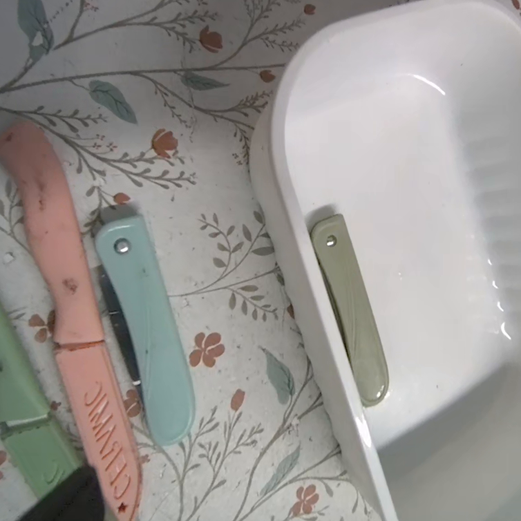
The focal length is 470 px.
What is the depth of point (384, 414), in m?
0.265
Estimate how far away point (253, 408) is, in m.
0.233
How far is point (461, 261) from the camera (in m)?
0.293
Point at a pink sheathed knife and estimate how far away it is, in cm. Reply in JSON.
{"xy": [22, 146], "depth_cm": 18.0}
